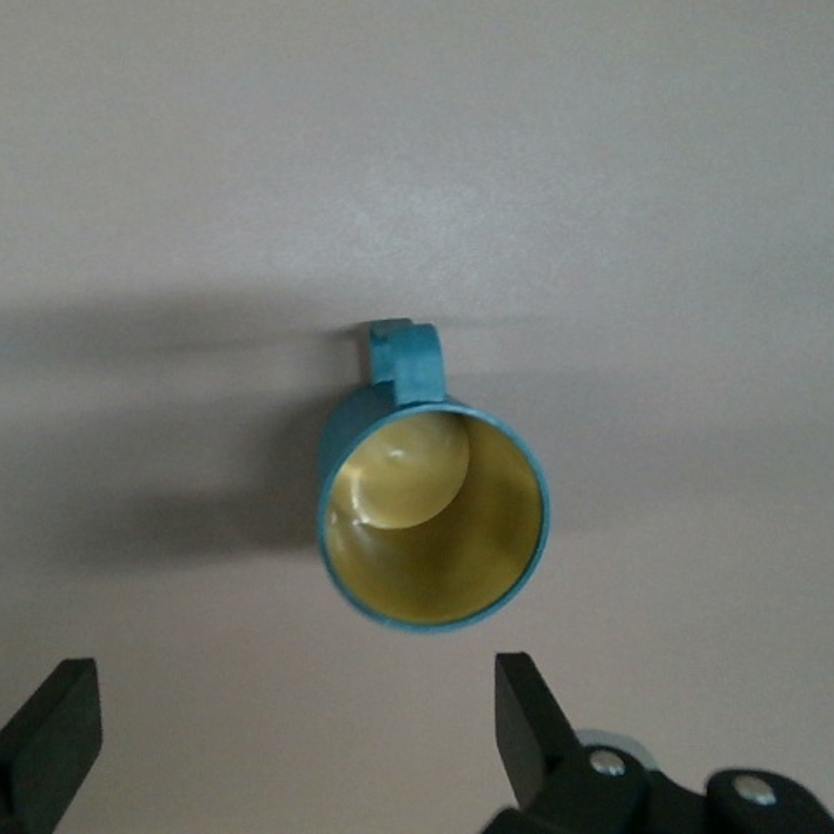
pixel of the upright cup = column 431, row 520
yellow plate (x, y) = Not in the image.
